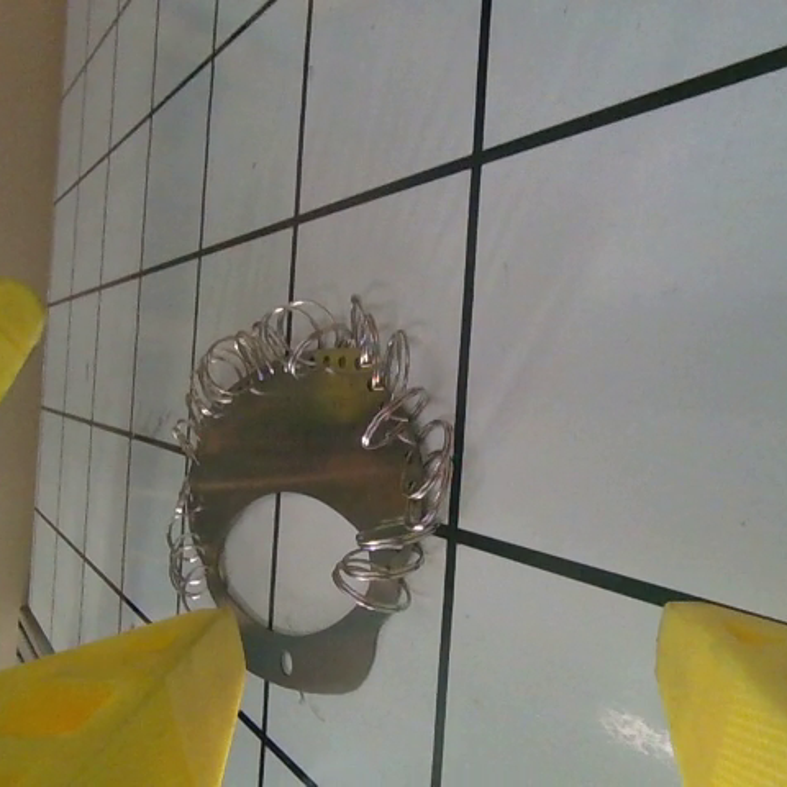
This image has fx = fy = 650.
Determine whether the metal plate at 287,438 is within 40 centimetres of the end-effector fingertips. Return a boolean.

true

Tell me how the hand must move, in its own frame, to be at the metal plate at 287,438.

5.7 centimetres to the left, 4.9 centimetres down, 14.2 centimetres forward

